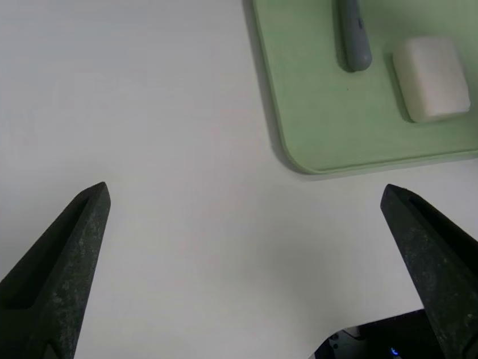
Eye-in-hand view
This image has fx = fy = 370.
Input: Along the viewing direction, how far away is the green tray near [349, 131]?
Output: approximately 36.3 cm
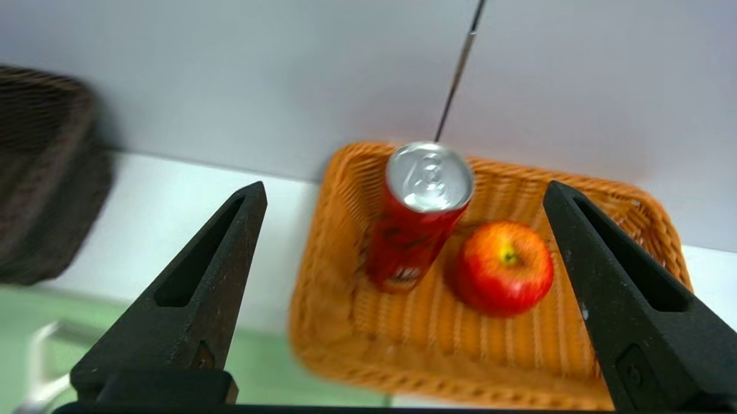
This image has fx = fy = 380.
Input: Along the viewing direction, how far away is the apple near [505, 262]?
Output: approximately 29.2 cm
